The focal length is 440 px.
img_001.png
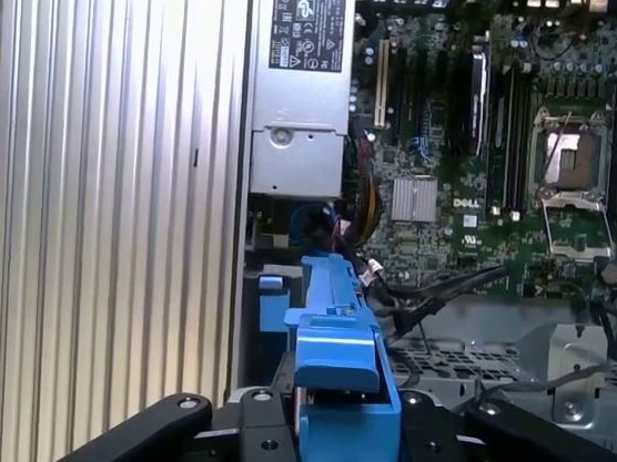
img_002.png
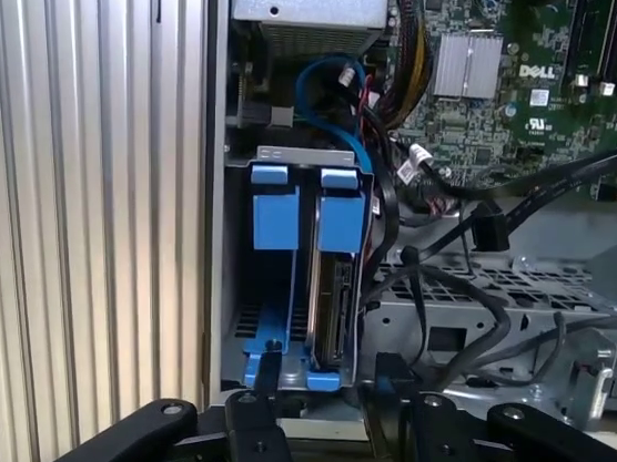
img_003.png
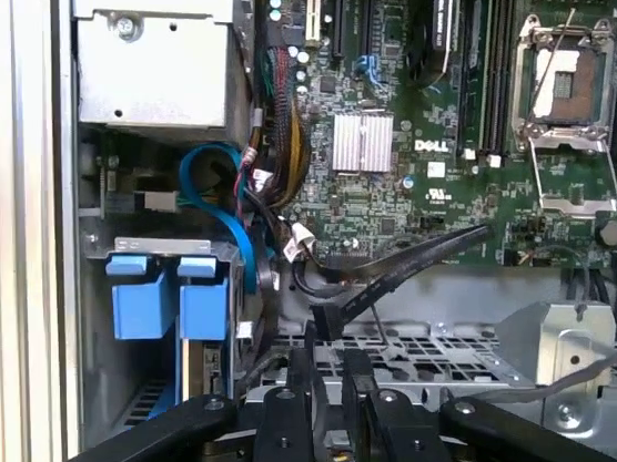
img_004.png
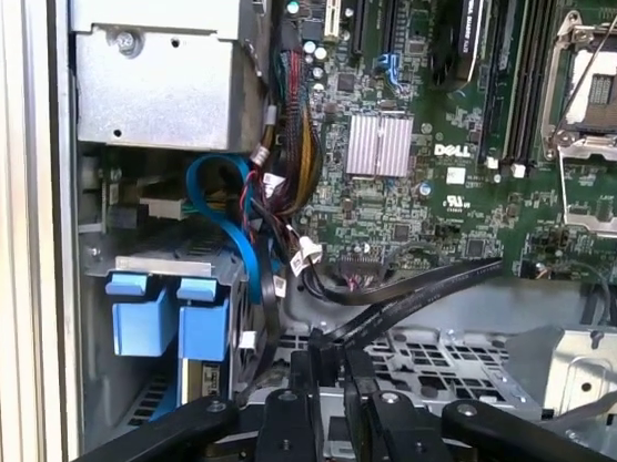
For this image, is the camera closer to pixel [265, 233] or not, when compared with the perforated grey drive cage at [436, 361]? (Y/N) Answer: Y
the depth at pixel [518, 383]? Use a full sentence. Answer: The distance between the lens and pixel [518, 383] is 30.1 centimetres.
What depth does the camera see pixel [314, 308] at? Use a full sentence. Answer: In this image, the depth of pixel [314, 308] is roughly 35.5 centimetres.
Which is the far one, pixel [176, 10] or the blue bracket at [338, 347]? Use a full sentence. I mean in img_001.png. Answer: In terms of distance to the camera, between pixel [176, 10] and the blue bracket at [338, 347] the larger belongs to pixel [176, 10].
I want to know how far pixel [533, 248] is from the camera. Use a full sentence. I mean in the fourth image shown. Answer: The camera's distance to pixel [533, 248] comes out to 33.9 centimetres.
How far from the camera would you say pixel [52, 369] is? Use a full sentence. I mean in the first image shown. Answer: The depth of pixel [52, 369] is 46.4 centimetres.
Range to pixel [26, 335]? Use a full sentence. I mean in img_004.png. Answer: Pixel [26, 335] lies at roughly 18.5 centimetres from the camera.
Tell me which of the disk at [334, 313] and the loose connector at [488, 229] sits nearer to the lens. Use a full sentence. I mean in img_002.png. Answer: Comparing the disk at [334, 313] with the loose connector at [488, 229], the nearer to the camera is the loose connector.
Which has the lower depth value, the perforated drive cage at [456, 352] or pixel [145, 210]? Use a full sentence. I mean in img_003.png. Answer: Of the perforated drive cage at [456, 352] and pixel [145, 210], nearest the camera position is pixel [145, 210].
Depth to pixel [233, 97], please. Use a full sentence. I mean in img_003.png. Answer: From where the picture was taken, pixel [233, 97] is about 21.1 centimetres away.
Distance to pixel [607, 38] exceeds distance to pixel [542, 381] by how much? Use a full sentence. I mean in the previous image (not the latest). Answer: The offset in depth of pixel [607, 38] relative to pixel [542, 381] is 5.8 centimetres.
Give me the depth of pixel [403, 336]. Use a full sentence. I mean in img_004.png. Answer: The distance from the camera to pixel [403, 336] is 36.3 centimetres.
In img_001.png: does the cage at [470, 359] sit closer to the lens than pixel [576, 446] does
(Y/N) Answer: N
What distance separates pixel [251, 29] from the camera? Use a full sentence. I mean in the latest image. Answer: The camera's distance to pixel [251, 29] comes out to 20.6 centimetres.
